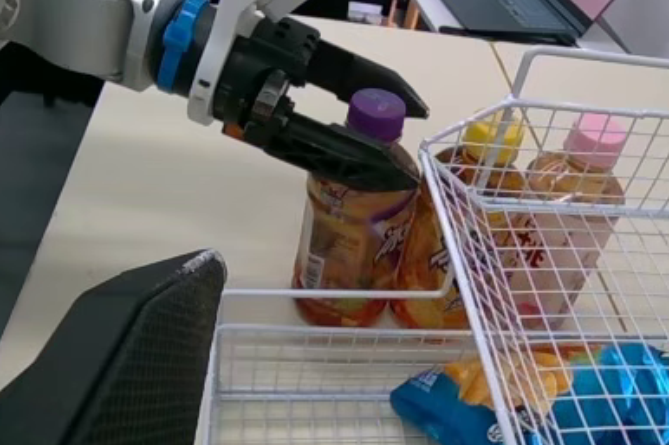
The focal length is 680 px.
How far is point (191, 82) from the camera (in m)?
0.320
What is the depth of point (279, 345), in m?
0.393
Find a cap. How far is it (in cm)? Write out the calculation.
Location: (378, 113)
Edges: (348, 106), (402, 120)
Size in the image = sqrt((402 - 348)^2 + (120 - 106)^2) = 56 px
Real size ≈ 2.7 cm
Depth = focal length * real size / size in the image = 680 * 2.7 / 56 = 32.8 cm
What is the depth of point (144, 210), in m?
0.456
